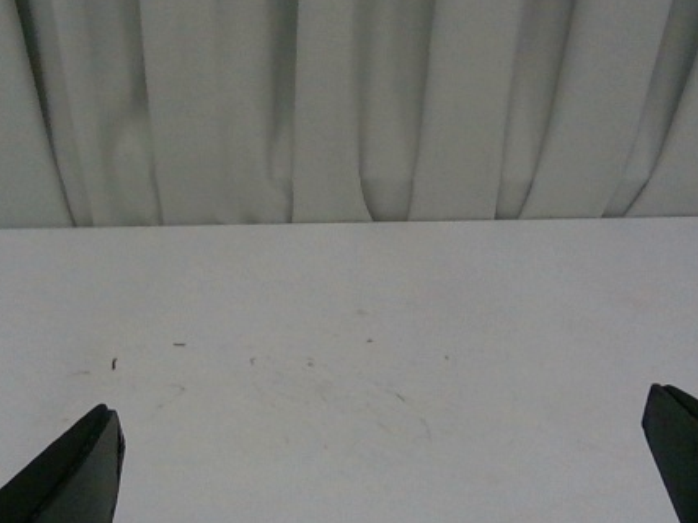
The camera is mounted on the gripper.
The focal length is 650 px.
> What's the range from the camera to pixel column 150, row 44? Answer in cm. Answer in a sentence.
It's 54.4 cm away.
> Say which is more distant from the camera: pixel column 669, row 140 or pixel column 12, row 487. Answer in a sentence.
The farther one is pixel column 669, row 140.
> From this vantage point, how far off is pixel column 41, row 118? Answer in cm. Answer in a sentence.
It's 58.7 cm away.
